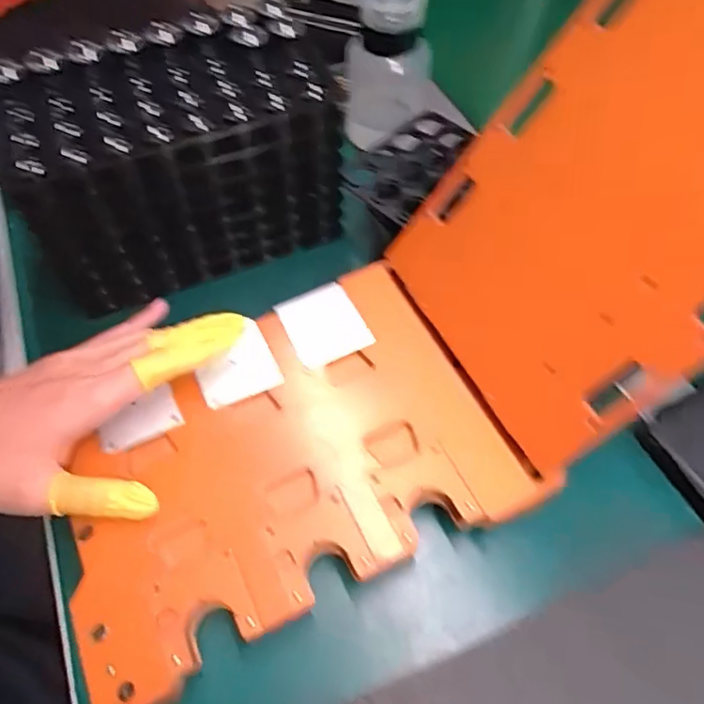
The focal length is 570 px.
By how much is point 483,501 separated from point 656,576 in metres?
0.10

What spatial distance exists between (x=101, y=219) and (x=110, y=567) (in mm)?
196

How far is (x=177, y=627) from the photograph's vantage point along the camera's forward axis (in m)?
0.27

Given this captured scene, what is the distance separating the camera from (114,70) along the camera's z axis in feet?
1.09

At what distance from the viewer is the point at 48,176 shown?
0.980ft

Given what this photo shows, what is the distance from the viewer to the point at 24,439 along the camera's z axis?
0.29 m

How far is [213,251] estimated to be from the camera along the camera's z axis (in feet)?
1.29

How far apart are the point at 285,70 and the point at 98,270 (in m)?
0.17

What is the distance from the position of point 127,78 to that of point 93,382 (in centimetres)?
18.2

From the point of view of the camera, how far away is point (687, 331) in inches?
9.76

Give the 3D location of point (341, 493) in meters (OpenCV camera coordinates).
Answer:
(-0.006, 0.074, 0.302)

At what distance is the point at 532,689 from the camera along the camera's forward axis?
11.58 inches

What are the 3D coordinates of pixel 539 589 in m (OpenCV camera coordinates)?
(0.099, 0.126, 0.313)

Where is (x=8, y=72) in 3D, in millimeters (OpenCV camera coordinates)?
(-198, -161, 319)

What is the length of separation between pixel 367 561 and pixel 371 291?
0.16m

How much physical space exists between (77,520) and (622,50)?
0.35 m

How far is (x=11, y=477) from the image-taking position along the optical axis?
0.917 ft

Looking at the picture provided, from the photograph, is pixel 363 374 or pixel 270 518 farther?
pixel 363 374

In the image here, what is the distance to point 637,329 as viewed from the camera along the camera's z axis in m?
0.26

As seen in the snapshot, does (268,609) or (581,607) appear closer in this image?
(268,609)

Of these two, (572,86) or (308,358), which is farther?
(308,358)
